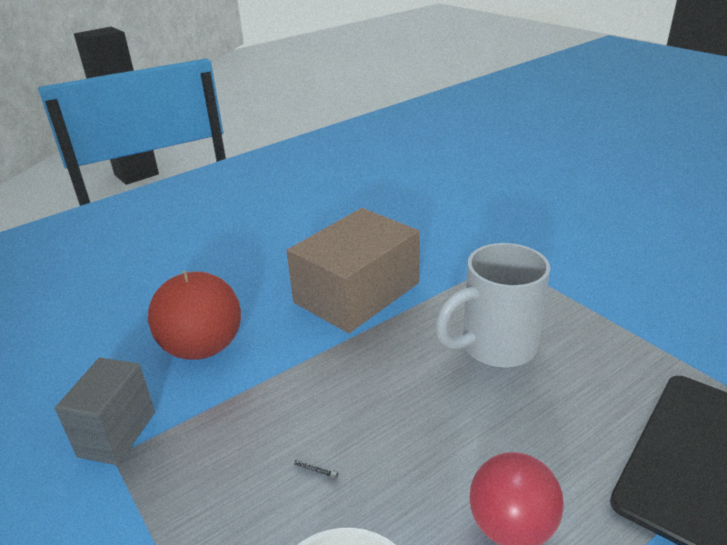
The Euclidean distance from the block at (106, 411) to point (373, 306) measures 0.250 meters.
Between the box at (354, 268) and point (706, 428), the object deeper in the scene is the box at (354, 268).
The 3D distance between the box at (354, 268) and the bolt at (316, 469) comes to 0.180 meters.
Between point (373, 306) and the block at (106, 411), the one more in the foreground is the block at (106, 411).
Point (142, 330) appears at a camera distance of 0.587 meters.
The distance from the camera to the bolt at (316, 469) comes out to 0.439 meters.
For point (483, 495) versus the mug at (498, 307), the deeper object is the mug at (498, 307).
